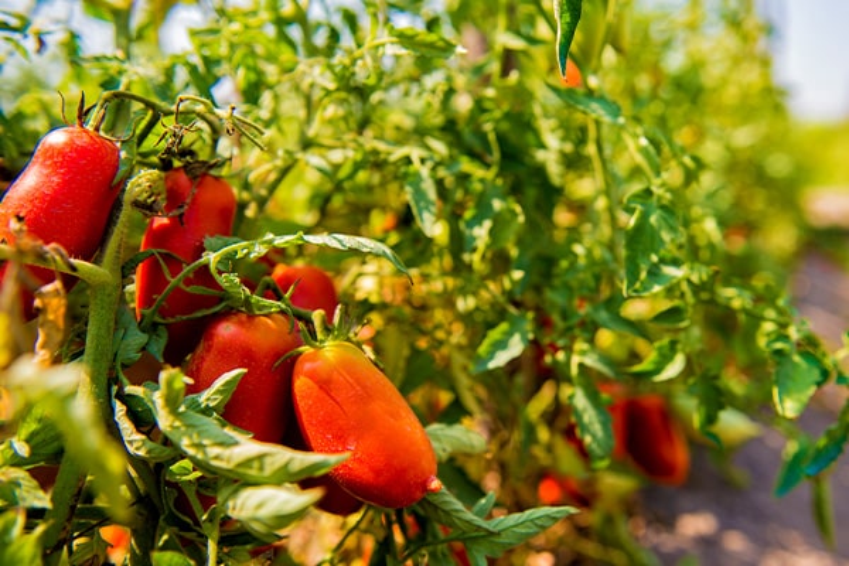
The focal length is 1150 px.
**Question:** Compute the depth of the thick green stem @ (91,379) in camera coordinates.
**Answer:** Close to 46.6 cm.

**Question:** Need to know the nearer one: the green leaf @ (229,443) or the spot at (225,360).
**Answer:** The green leaf @ (229,443) is the nearer one.

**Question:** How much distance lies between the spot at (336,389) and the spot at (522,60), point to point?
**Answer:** About 36.8 cm, straight-line.

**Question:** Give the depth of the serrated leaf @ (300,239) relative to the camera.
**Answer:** Close to 47.7 cm.

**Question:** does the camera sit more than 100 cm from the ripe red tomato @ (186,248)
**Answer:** nope

